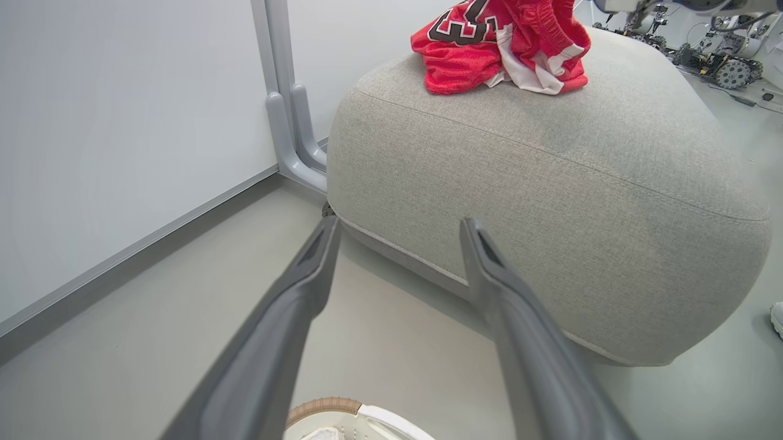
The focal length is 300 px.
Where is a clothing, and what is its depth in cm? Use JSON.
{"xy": [478, 55], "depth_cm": 35.9}
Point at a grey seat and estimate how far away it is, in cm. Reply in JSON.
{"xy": [550, 201], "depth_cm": 32.0}
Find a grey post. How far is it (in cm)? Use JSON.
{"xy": [287, 104], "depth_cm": 64.6}
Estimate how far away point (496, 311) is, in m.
0.077
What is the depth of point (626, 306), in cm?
32.3
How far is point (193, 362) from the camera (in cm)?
41.9
